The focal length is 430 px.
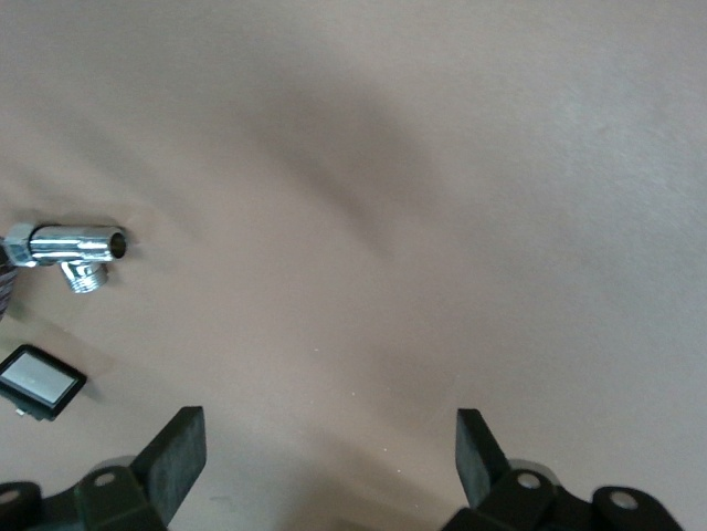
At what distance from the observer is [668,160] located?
179 millimetres

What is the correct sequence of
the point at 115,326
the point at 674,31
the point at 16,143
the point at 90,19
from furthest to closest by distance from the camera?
1. the point at 115,326
2. the point at 16,143
3. the point at 90,19
4. the point at 674,31

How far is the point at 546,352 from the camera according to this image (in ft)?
0.79

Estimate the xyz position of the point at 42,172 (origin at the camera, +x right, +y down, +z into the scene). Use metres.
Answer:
(-0.167, -0.052, 0.225)

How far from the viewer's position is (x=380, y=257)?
0.22 metres

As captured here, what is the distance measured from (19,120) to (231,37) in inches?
4.82

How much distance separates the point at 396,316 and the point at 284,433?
14.1 cm

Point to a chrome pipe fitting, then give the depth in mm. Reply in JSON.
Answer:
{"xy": [72, 247], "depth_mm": 225}

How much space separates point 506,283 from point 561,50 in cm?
10.9

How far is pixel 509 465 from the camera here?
0.381ft

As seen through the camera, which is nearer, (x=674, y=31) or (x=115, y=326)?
(x=674, y=31)

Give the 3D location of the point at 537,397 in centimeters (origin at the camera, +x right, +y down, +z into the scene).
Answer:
(11.1, 7.8, 26.1)

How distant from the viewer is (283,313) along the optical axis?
254 millimetres

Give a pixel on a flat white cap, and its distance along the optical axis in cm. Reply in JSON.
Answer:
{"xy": [41, 382], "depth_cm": 29.5}

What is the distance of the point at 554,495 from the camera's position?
100 millimetres

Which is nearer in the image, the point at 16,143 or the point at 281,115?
the point at 281,115

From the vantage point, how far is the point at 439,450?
0.30 meters

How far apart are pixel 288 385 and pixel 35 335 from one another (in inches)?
7.18

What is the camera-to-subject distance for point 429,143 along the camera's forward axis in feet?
0.62
